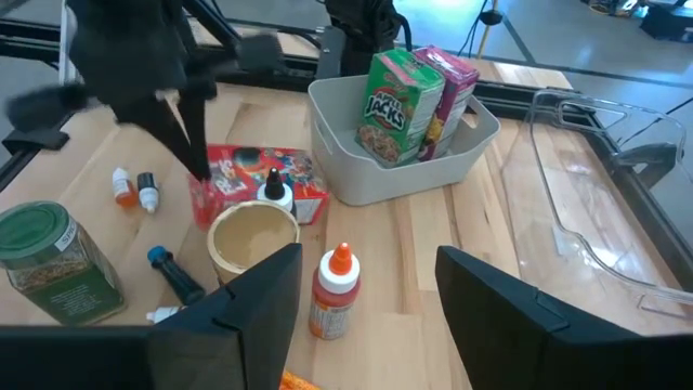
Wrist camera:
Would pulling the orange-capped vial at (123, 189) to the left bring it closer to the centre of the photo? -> no
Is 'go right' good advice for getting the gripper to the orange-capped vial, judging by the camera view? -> no
